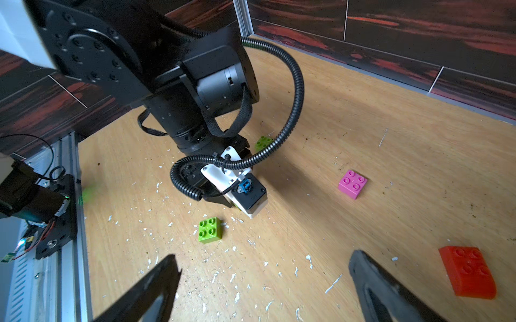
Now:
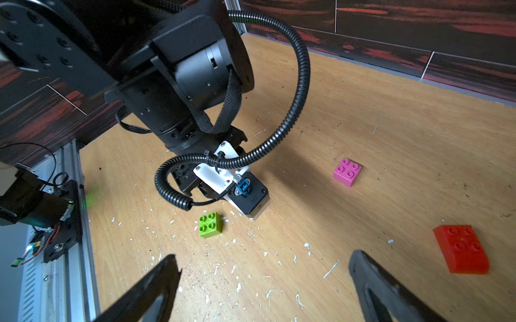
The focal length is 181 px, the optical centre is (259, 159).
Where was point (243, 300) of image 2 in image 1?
[241, 311]
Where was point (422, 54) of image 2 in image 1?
[431, 68]
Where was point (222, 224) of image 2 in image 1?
[222, 229]
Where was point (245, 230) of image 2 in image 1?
[245, 238]
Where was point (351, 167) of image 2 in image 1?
[356, 179]
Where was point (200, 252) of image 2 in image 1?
[199, 257]
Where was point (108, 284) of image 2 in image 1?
[102, 285]
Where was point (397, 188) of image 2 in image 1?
[402, 204]
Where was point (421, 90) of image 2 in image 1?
[428, 105]
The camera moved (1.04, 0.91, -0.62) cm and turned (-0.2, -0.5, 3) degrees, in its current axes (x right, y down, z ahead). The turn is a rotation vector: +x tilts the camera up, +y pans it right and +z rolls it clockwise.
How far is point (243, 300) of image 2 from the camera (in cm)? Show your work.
Match in image 1: (241, 311)
Lens distortion: small, but non-square pixels can throw off triangulation
Estimated depth ≈ 25.0 cm
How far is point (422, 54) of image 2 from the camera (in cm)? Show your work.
Match in image 1: (431, 68)
Lens distortion: small, but non-square pixels can throw off triangulation
Estimated depth ≈ 37.2 cm
